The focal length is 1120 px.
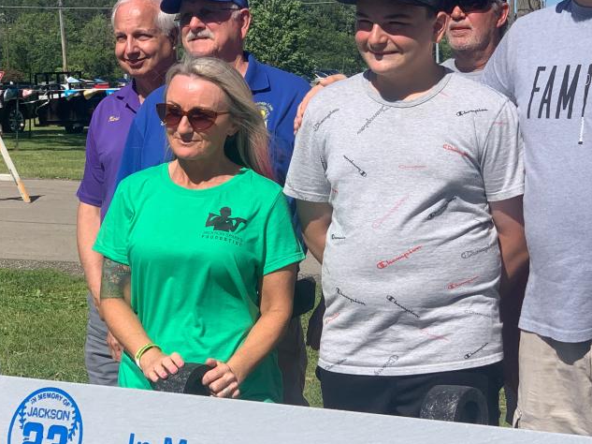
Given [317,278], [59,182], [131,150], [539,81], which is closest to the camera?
[539,81]

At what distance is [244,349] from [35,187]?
13.3 meters

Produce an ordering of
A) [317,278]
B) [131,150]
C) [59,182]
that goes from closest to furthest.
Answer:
[131,150] < [317,278] < [59,182]

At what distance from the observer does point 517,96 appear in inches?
114

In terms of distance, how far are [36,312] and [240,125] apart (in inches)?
205

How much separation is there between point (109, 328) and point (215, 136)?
610 millimetres

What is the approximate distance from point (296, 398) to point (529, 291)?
1.11 metres

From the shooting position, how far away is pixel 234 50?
3645 mm

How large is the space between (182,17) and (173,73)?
0.57 metres

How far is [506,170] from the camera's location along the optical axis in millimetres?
2847

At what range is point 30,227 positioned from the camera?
39.3 ft

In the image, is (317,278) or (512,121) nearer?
(512,121)

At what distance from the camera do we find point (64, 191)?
50.0ft

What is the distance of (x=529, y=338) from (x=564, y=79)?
0.67m

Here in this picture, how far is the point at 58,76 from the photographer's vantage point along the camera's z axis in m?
36.2

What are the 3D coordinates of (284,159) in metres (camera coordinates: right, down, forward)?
(-0.03, -0.19, 3.51)

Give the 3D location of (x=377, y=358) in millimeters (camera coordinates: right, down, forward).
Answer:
(212, 355, 2917)

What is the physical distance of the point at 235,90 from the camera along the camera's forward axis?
307cm

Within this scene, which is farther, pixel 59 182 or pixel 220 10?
pixel 59 182

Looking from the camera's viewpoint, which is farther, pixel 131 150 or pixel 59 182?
pixel 59 182

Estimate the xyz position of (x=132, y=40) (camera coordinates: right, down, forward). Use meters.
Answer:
(-0.56, -0.62, 3.89)

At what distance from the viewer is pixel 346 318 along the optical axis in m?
2.95

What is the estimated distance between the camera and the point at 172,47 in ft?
13.0
